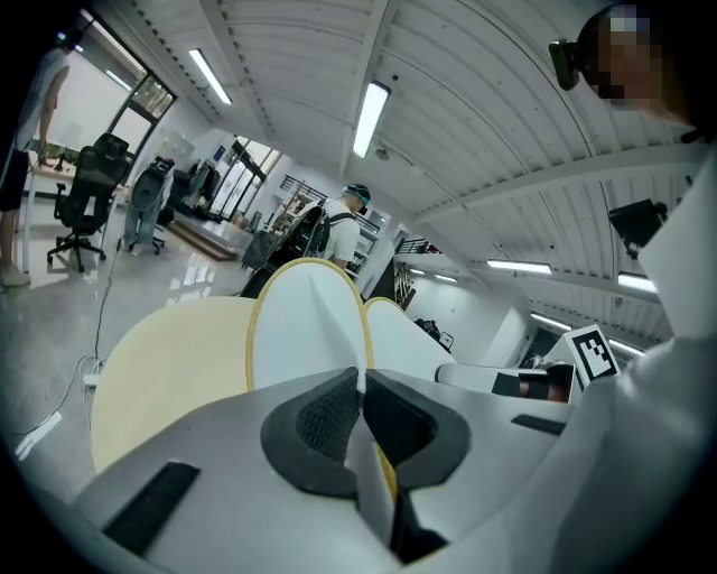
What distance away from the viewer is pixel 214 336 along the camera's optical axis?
14.35 inches

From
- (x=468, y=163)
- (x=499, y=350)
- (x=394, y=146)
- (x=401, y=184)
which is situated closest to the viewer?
(x=468, y=163)

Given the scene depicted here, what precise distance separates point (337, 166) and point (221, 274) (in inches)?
125.61

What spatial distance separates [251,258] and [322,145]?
2.730 meters

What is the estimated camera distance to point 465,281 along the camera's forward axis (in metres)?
5.432

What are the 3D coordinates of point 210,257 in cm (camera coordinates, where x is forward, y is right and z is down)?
(256.2, -284.2, -54.4)

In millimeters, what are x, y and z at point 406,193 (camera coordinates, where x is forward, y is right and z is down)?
(3131, 931, -1888)

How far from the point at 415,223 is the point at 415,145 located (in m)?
1.992

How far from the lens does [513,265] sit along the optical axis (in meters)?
2.260

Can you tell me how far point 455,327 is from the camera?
505.8cm

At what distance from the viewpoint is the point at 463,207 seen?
2.186 metres

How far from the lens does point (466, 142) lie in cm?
136.0

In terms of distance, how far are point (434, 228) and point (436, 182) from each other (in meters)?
1.789

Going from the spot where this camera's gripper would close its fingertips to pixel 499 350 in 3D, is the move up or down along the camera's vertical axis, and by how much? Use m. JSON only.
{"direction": "down", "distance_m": 1.781}

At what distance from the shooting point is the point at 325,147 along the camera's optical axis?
2786mm

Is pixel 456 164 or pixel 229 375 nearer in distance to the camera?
pixel 229 375

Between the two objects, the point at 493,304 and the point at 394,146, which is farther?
the point at 493,304

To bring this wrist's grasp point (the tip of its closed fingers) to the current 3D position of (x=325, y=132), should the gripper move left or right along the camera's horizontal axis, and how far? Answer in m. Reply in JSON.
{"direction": "left", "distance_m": 0.619}

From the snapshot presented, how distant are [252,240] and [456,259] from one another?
4.539m

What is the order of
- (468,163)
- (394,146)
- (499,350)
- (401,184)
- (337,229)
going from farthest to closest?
(499,350), (401,184), (394,146), (468,163), (337,229)

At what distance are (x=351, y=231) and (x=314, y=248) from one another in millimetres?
249

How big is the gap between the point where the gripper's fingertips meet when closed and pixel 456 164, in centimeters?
263.2

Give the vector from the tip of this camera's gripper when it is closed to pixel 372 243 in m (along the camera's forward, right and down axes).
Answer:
(3.537, 0.260, -0.982)

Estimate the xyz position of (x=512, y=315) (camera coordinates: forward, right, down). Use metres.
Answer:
(3.754, 4.250, 0.828)

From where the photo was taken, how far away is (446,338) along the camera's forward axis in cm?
452.8

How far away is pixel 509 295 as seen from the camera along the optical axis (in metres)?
3.842

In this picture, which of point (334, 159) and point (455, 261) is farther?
point (455, 261)
